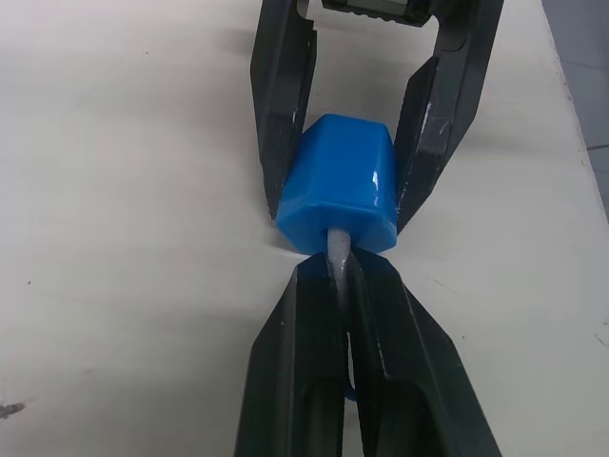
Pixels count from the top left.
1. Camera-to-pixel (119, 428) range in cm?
9
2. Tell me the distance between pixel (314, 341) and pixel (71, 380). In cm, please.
7
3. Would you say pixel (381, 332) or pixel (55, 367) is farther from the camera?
pixel (55, 367)
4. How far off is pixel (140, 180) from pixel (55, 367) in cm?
6
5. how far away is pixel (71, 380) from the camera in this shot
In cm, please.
9
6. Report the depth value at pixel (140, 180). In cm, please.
12
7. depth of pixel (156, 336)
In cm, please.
10
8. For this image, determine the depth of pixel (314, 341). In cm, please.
6
